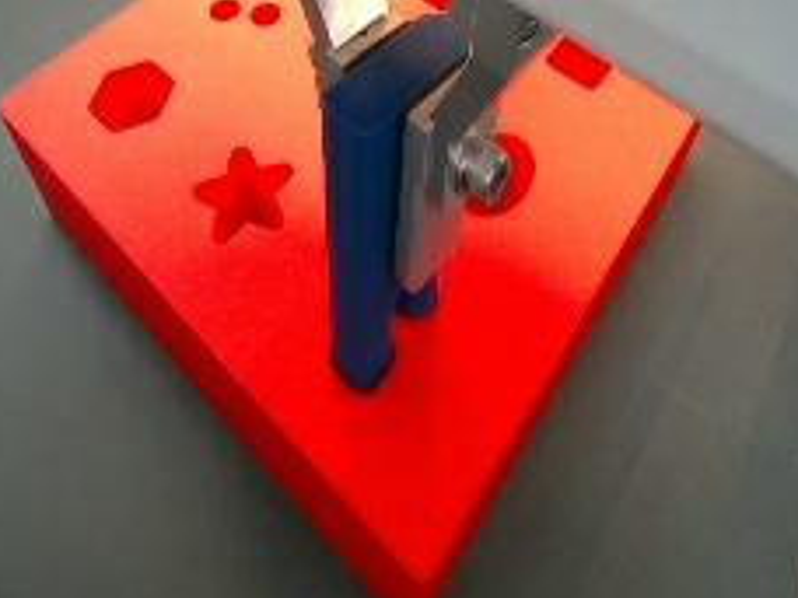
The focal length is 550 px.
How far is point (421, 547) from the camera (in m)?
0.147
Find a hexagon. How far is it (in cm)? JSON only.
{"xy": [138, 99], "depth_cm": 24.5}
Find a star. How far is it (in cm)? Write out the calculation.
Location: (246, 197)
Endpoints: (203, 203), (287, 180)
Span in pixels = √((287 − 203)² + (203 − 180)²) = 87 px
True span ≈ 3.3 cm
Depth = focal length × true span / span in pixels = 550 × 3.3 / 87 = 20.9 cm
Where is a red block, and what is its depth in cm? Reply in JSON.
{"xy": [274, 379], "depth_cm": 17.0}
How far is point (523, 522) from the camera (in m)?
0.199
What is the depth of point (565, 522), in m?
0.198
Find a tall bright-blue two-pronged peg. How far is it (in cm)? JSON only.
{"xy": [362, 218], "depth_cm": 12.2}
